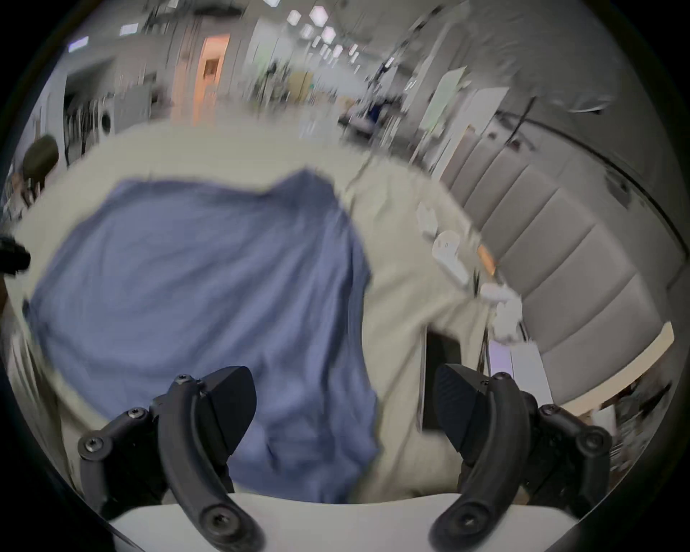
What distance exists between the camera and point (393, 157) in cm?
319.6

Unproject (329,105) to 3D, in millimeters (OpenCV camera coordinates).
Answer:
(-509, -5437, 4994)

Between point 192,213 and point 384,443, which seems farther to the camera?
point 192,213

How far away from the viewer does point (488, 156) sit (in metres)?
0.59

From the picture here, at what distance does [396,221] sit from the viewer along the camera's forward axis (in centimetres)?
50.5

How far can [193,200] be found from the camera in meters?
0.33

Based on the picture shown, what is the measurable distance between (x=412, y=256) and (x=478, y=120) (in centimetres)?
278.5

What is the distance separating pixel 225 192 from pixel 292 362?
1.239 ft

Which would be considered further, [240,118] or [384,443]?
[240,118]

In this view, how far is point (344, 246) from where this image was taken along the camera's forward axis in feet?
1.17

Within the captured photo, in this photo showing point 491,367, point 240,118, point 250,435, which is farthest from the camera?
point 240,118

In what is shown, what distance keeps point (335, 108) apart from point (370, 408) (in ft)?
23.70

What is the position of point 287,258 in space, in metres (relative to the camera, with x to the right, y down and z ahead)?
(-0.094, -0.029, 0.320)

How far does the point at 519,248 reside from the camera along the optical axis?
461 millimetres

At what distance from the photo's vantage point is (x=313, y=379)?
0.21 metres

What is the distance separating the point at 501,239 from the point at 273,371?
71.4 cm

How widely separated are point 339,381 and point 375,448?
0.291 ft

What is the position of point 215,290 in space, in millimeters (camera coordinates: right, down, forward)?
(-178, 19, 244)

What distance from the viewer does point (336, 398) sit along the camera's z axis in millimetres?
200

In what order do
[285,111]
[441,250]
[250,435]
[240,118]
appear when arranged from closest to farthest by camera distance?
1. [250,435]
2. [441,250]
3. [240,118]
4. [285,111]

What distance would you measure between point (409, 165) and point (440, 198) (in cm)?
307.8

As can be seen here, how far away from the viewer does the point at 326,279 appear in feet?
1.03

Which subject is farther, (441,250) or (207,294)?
(441,250)
